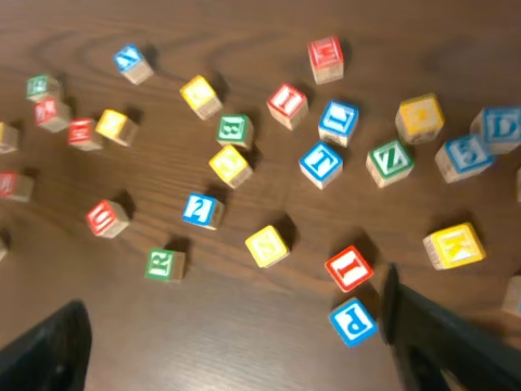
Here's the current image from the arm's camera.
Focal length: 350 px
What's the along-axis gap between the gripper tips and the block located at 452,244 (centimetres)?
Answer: I'd say 17.6 centimetres.
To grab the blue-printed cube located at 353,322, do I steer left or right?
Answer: Should be right.
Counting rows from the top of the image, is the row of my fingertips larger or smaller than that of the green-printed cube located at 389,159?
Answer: The row number is larger for the fingertips.
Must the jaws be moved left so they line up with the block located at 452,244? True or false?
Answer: False.
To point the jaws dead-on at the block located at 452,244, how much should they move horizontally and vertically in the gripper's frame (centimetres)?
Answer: To center the block located at 452,244 on the tool axis, the gripper moves 18.5 centimetres right and 8.7 centimetres down.
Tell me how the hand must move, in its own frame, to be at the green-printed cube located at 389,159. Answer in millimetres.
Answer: It's 145 millimetres right, 32 millimetres down and 232 millimetres forward in the gripper's frame.
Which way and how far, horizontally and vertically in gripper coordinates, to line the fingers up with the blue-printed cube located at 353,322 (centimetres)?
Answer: In the gripper's frame, pointing the fingers straight at the blue-printed cube located at 353,322 calls for a shift of 10.5 centimetres right and 15.1 centimetres down.
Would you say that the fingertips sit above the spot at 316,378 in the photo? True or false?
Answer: True.
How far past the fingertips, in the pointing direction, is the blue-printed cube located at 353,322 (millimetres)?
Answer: 155 millimetres along the approach axis.
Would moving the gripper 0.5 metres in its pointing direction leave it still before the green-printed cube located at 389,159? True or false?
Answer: False.
